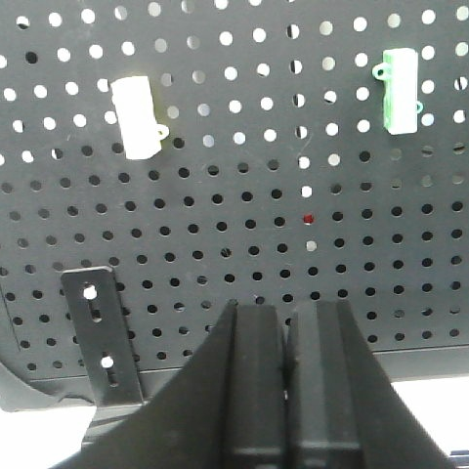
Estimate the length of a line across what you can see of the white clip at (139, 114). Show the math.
Actual span ≈ 3.9 cm
Opposite edges: (130, 77), (150, 157)
Apparent span = √((150 − 130)² + (157 − 77)²) = 82 px
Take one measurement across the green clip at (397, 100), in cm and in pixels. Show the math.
Actual span ≈ 3.9 cm
Opposite edges: (393, 49), (401, 133)
Apparent span = √((401 − 393)² + (133 − 49)²) = 84 px
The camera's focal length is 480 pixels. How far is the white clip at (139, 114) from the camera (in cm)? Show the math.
Depth = focal length × actual span ÷ apparent span = 480 × 3.9 ÷ 82 = 22.8 cm
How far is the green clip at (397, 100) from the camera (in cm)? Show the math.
Depth = focal length × actual span ÷ apparent span = 480 × 3.9 ÷ 84 = 22.3 cm
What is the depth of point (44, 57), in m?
0.237
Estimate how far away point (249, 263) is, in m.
0.272
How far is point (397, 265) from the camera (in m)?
0.278
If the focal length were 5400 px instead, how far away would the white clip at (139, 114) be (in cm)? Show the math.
Depth = focal length × actual span ÷ apparent span = 5400 × 3.9 ÷ 82 = 256.8 cm
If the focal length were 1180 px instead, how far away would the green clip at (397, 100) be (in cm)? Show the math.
Depth = focal length × actual span ÷ apparent span = 1180 × 3.9 ÷ 84 = 54.8 cm
